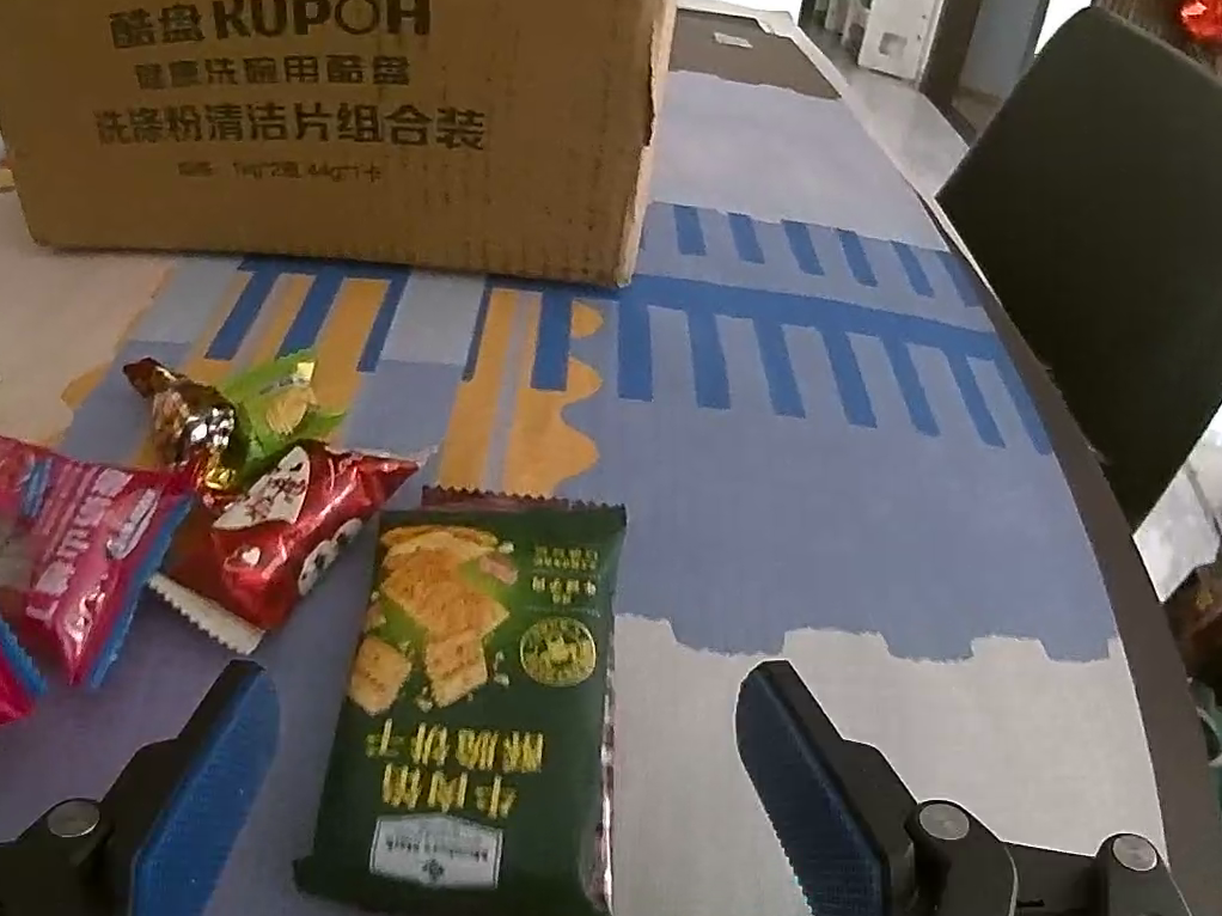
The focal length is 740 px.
The green packet seen at (x=468, y=779) vs the red-and-white packet seen at (x=242, y=562): smaller in real life is the red-and-white packet.
In the image, the red-and-white packet seen at (x=242, y=562) is, relative to the green packet seen at (x=468, y=779), on the left.
In image terms, the vertical direction the red-and-white packet seen at (x=242, y=562) must move to reach the green packet seen at (x=468, y=779) is down.
